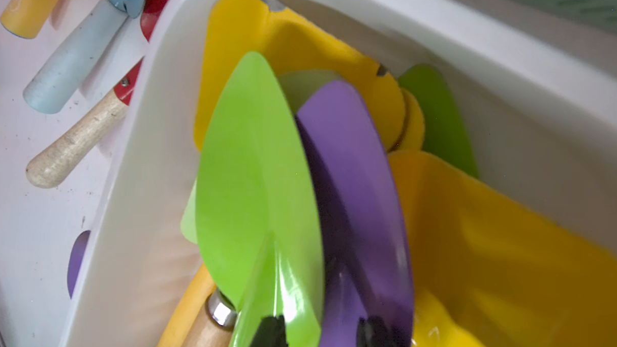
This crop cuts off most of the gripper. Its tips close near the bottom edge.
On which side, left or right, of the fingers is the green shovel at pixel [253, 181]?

My answer: left.

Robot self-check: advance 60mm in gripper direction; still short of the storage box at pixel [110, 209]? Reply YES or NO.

NO

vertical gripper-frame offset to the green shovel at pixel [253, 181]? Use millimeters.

Looks like 25mm up.

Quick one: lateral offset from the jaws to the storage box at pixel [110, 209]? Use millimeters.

Estimate: 89mm to the left.

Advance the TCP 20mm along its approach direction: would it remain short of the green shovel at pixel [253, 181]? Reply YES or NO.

YES

